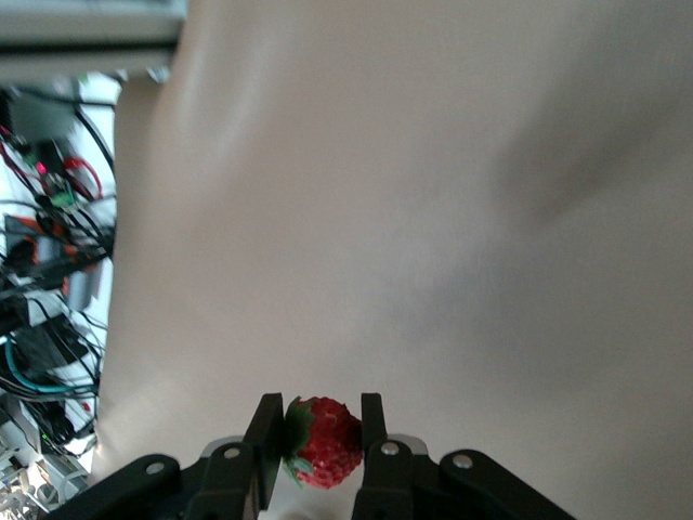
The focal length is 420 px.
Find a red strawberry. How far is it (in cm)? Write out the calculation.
Pixel: (323, 452)
Opposite edges: (323, 398), (323, 488)
Span in the image = 488 - 398 = 90 px
True span: about 3.1 cm
Depth = focal length * true span / span in the image = 420 * 3.1 / 90 = 14.5 cm
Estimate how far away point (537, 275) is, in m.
0.232
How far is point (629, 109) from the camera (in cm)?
18.2
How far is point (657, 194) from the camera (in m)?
0.190
